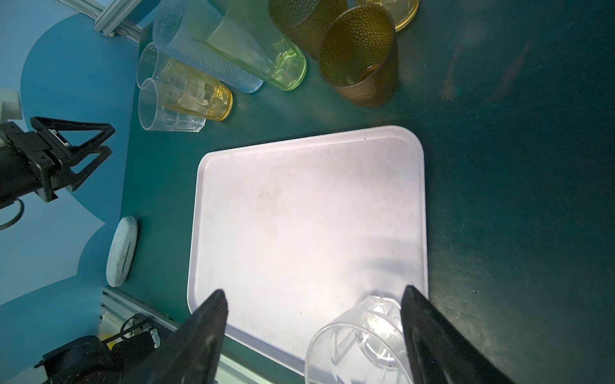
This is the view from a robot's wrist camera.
[request] In terms of depth, which comes first from the camera: the spot at (105, 202) or the spot at (390, 145)?
[reply] I'd say the spot at (390, 145).
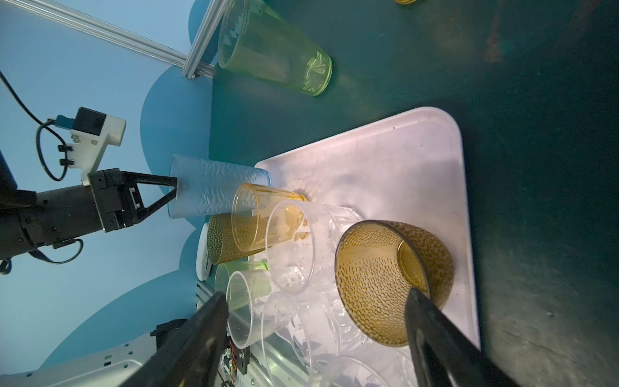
[request] In terms of depth, which comes first from the camera: the spot at (224, 207) or the spot at (473, 131)?
[reply] I'd say the spot at (473, 131).
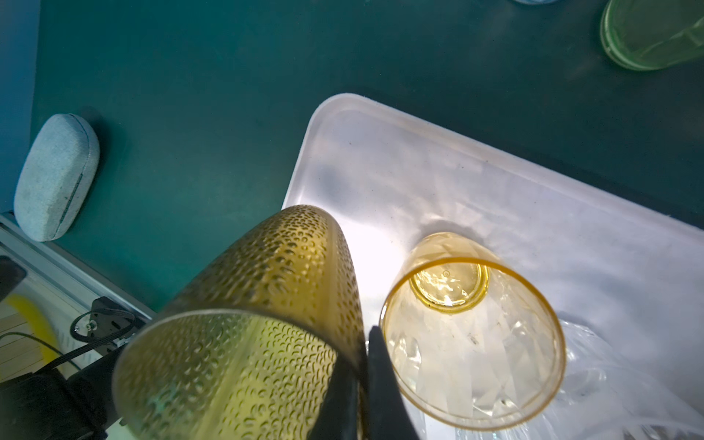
[request] In terms of depth, which comes first from the camera: the spot at (593, 409) or the spot at (554, 378)?
[reply] I'd say the spot at (554, 378).
